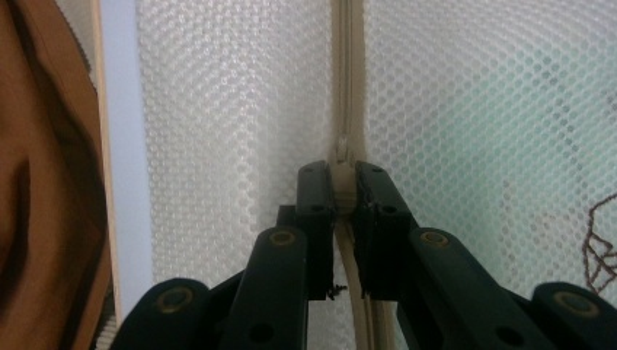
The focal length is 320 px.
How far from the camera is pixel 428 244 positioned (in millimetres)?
69

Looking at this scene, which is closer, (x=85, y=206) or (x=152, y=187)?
(x=152, y=187)

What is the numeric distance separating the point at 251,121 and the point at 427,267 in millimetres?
84

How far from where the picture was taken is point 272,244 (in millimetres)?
69

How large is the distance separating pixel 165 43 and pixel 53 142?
0.102 m

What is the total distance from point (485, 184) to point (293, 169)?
0.081 metres

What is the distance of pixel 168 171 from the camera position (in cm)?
12.1

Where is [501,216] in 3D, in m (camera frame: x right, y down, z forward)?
(0.081, 0.017, 0.131)

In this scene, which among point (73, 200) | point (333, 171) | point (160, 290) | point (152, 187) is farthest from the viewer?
point (73, 200)

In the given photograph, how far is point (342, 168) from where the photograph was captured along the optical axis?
10.0cm

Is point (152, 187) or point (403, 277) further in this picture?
point (152, 187)

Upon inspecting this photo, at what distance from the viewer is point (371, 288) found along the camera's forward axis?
78 mm

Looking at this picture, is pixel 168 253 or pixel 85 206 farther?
pixel 85 206

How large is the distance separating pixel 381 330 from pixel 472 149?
80 millimetres

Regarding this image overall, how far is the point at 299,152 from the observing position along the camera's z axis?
10.9 centimetres

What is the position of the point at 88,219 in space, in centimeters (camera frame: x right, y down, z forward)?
(-12.8, 2.6, 18.3)

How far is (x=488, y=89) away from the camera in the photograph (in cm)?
12.9

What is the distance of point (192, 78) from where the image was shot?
0.120 metres

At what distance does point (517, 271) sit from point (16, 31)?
0.898 feet

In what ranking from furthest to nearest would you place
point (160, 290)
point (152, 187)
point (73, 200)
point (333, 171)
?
point (73, 200)
point (152, 187)
point (333, 171)
point (160, 290)

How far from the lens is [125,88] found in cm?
11.8

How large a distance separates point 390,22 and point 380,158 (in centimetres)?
5.3

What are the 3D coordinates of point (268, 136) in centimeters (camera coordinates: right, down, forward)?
(-1.5, -1.5, 12.3)
